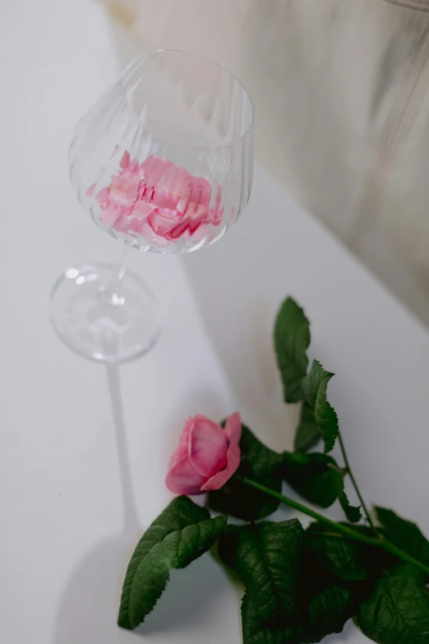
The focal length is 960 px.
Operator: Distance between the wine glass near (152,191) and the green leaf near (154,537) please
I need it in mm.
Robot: 180 mm.
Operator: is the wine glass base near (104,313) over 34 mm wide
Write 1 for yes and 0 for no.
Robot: 1
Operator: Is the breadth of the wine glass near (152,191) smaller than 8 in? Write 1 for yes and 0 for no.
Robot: 1
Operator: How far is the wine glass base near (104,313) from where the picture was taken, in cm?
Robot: 61.4 cm.
